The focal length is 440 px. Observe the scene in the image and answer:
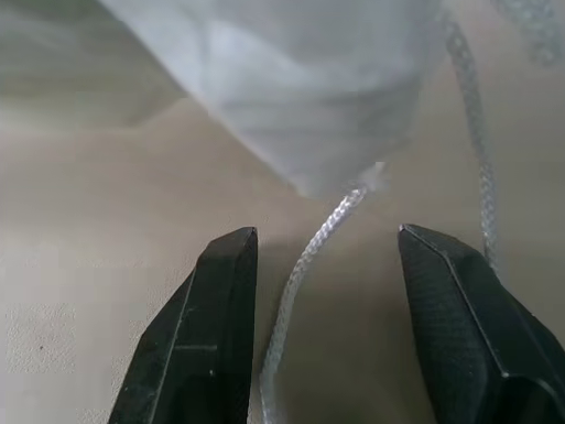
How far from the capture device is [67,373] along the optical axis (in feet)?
0.289

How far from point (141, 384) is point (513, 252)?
0.082m

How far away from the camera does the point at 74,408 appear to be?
8.7 centimetres

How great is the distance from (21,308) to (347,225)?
0.081 m

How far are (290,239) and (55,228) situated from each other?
0.061 m

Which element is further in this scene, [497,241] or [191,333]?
[497,241]

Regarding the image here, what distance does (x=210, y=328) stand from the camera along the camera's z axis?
66 mm

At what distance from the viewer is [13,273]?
0.353 ft

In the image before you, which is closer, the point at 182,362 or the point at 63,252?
the point at 182,362

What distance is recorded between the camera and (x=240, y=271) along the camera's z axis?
0.281 ft

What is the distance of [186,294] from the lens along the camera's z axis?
0.241 feet

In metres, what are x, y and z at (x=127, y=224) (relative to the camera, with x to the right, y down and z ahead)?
(-0.039, 0.003, 0.109)

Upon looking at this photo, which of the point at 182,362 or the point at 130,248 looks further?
the point at 130,248

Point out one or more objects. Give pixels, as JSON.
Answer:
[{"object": "white cord", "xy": [303, 270]}]

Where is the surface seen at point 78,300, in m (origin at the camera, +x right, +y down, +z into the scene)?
(-0.047, 0.020, 0.100)

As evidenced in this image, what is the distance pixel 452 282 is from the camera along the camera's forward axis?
7.3 centimetres

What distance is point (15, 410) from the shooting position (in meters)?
0.091

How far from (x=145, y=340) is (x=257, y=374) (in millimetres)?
30
